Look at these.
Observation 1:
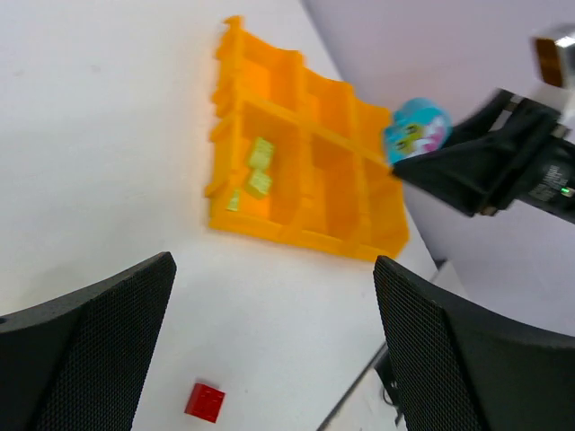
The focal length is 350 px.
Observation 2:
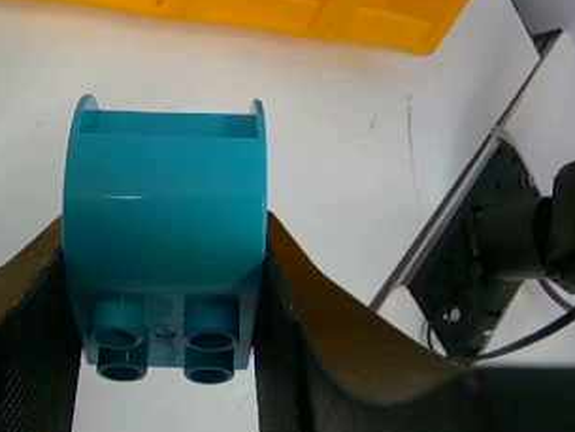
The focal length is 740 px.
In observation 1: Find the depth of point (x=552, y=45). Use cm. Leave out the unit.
27
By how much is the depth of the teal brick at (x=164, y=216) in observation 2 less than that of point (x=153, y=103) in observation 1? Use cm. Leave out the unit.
36
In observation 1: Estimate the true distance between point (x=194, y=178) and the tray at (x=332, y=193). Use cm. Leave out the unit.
25
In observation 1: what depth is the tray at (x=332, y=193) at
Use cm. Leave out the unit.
61
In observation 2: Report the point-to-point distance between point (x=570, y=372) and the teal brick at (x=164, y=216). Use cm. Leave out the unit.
8
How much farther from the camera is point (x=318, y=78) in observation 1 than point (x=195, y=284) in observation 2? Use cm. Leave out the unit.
55
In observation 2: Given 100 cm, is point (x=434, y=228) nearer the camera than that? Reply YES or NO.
YES
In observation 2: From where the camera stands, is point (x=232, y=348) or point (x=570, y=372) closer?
point (x=570, y=372)
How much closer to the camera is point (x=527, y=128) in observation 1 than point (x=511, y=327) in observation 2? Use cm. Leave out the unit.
39
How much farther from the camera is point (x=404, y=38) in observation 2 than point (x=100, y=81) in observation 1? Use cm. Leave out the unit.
12
